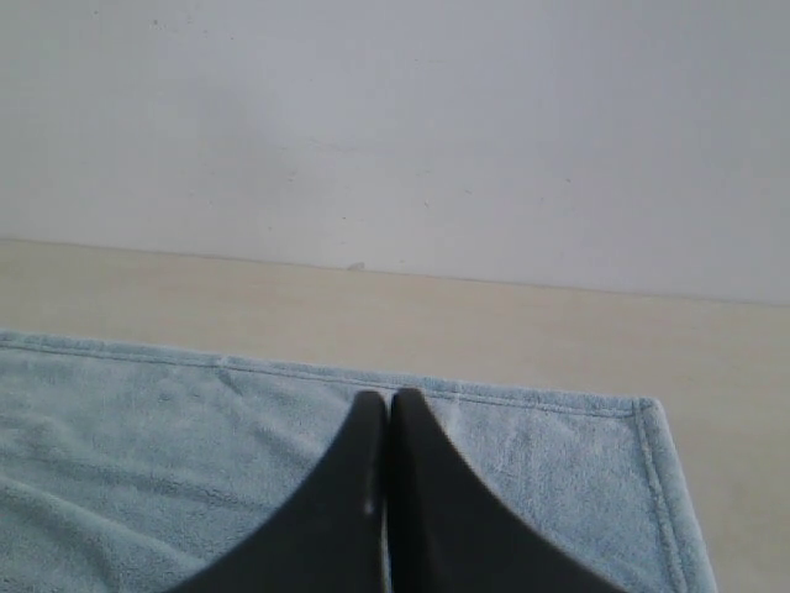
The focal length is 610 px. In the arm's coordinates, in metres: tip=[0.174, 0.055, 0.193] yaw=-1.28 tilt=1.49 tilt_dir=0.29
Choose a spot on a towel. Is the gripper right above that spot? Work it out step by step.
Towel: at (149, 456)
Going straight down, the gripper lands: below the image
Gap right in the image ≈ -0.174 m
Gap up in the image ≈ 0.237 m
Image right, in the arm's axes = (cos(yaw), sin(yaw)) = (cos(-1.28), sin(-1.28)) = (0.287, -0.958)
Image up, in the arm's axes = (-sin(yaw), cos(yaw)) = (0.958, 0.287)
Move = gap right · image right + gap up · image up = -0.174 · (0.287, -0.958) + 0.237 · (0.958, 0.287) = (0.177, 0.235) m
New position = tip + move = (0.174, 0.055) + (0.177, 0.235) = (0.351, 0.290) m
Distance to move = √(0.177² + 0.235²) = 0.294 m
Lined up (within 0.02 m)? 0.294 ≥ 0.02, so no
